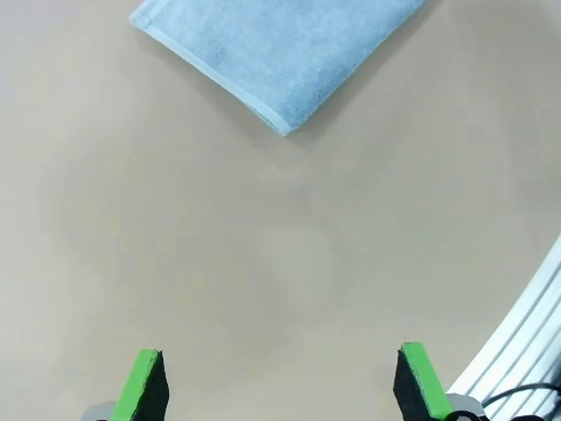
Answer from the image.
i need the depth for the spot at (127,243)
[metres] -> 0.312
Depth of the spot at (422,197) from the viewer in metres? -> 0.304
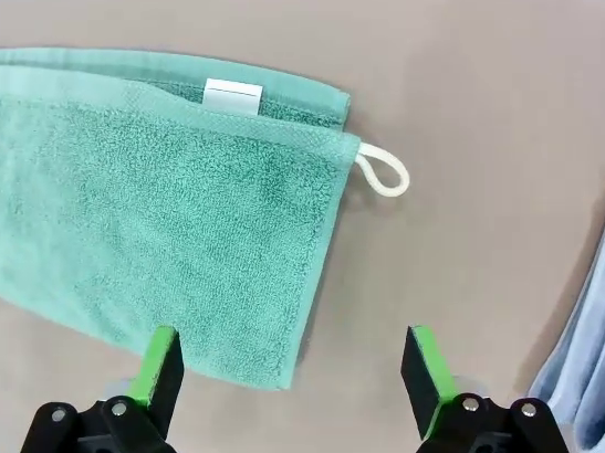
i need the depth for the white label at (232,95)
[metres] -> 0.205
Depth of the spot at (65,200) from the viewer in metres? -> 0.225
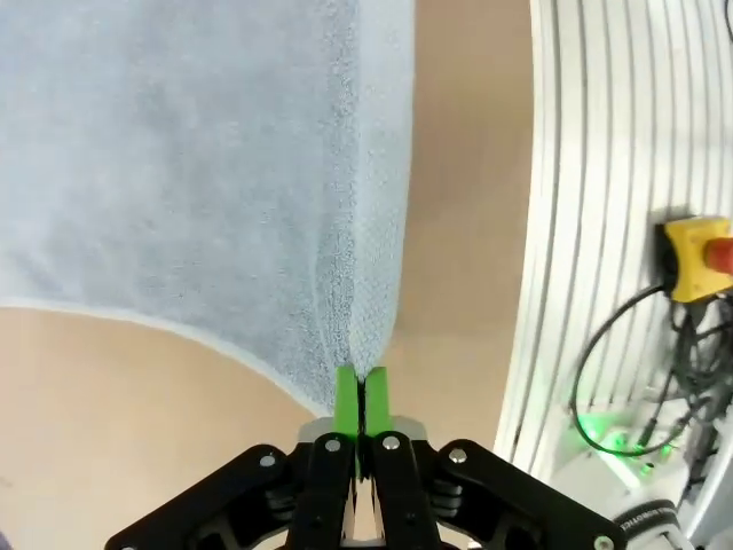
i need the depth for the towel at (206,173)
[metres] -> 0.209
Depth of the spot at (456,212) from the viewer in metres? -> 0.224
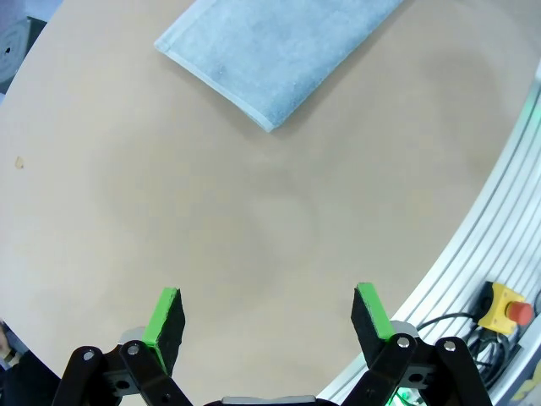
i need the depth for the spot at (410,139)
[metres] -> 0.299
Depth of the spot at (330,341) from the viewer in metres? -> 0.321
